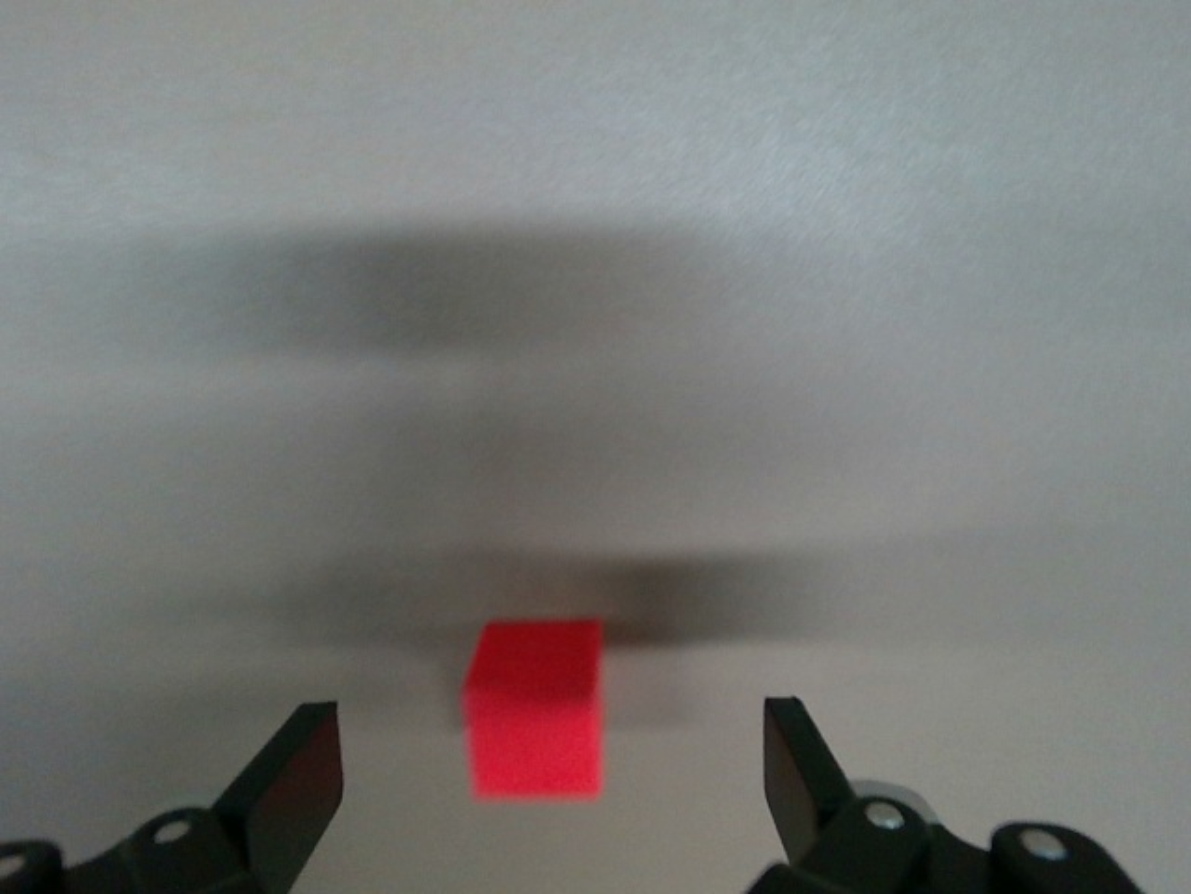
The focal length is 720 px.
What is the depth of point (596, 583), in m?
0.210
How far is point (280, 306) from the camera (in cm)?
18.8
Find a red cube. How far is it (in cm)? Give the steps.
Location: (531, 690)
Endpoints: (533, 621), (533, 798)
Size in pixels = 798 - 621 = 177 px
Physical size ≈ 4.7 cm
Distance from the camera = focal length * physical size / size in pixels = 720 * 4.7 / 177 = 19.1 cm
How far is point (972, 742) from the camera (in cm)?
22.2
